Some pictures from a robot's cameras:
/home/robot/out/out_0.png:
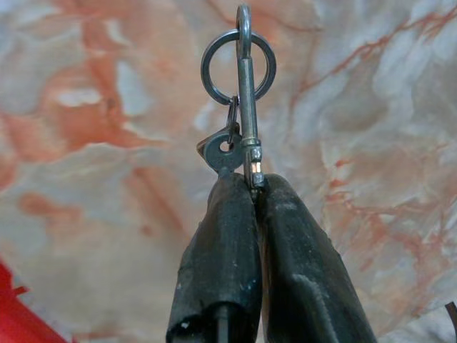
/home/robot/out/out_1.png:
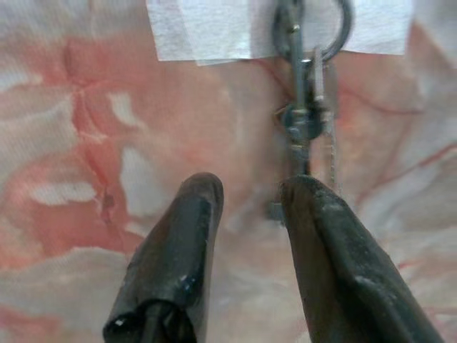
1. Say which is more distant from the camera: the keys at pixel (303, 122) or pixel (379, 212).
Pixel (379, 212).
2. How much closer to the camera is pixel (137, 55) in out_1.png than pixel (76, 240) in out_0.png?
12.7 cm.
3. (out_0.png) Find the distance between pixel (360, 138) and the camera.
28.0 cm.
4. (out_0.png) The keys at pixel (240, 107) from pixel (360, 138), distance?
22.5 cm.
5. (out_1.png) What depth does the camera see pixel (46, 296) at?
14.8 cm.
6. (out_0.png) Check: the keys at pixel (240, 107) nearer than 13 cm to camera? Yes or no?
Yes.
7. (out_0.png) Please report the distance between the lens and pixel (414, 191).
36.2 cm.
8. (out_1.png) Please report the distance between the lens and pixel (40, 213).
12.4 cm.
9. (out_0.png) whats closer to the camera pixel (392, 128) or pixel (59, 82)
Pixel (59, 82).
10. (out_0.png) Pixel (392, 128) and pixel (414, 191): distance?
12.4 cm.
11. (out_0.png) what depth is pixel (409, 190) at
35.6 cm.
